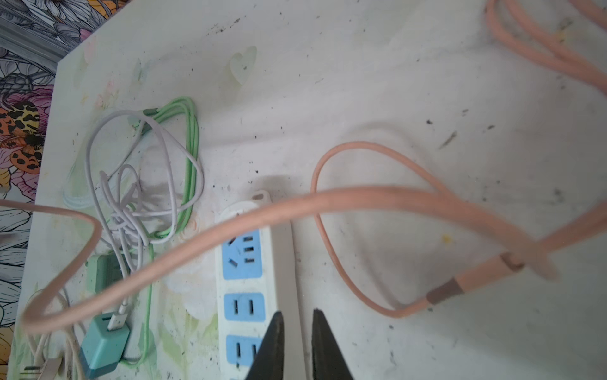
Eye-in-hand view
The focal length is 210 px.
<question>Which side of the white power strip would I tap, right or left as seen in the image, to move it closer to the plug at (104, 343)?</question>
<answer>right</answer>
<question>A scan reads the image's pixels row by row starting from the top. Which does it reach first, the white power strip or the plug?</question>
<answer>the white power strip</answer>
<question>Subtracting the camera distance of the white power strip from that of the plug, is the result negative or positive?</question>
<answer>positive</answer>
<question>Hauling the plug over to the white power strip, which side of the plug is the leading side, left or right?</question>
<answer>right</answer>
